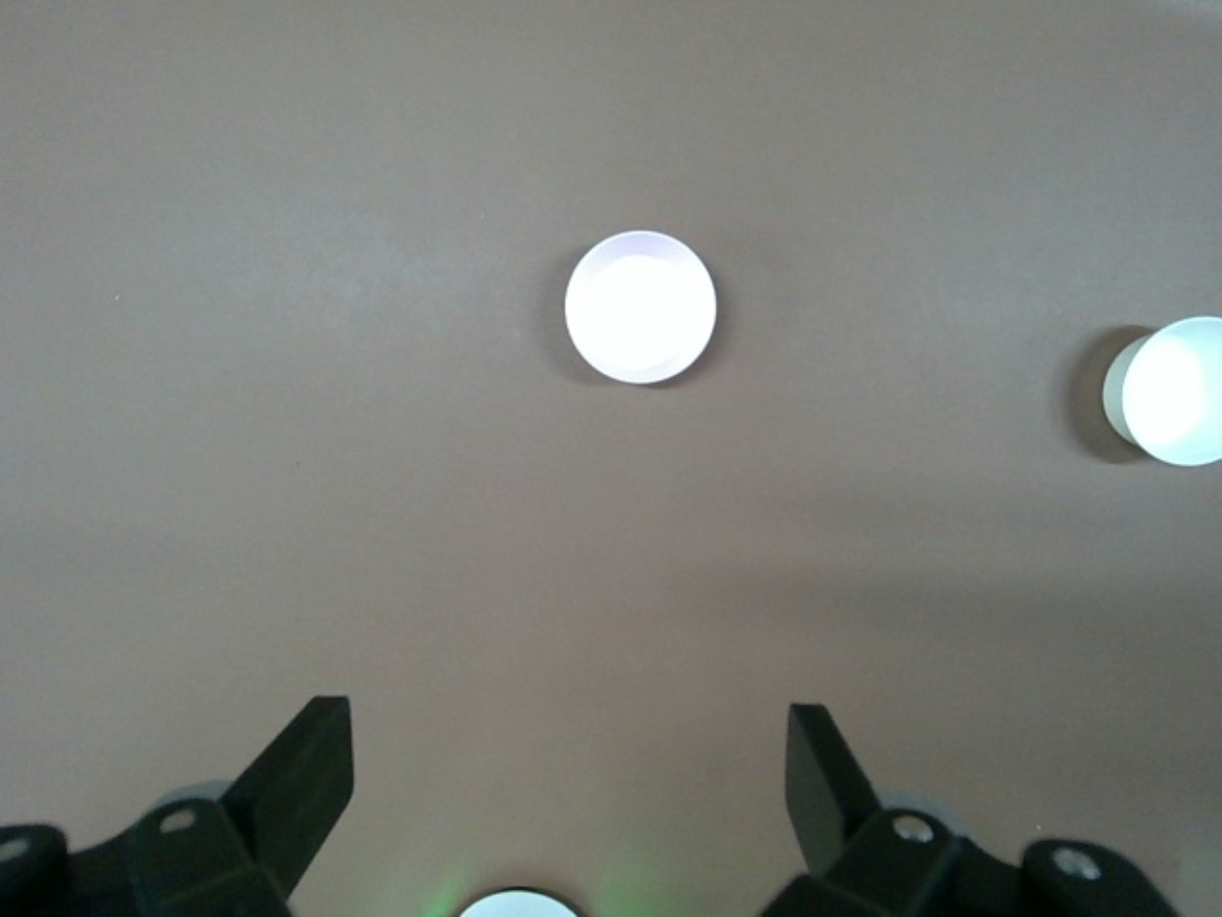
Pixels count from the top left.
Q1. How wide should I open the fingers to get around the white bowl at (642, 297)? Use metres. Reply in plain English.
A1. Maybe 0.122 metres.

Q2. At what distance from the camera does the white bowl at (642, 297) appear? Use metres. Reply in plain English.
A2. Somewhere near 0.625 metres.

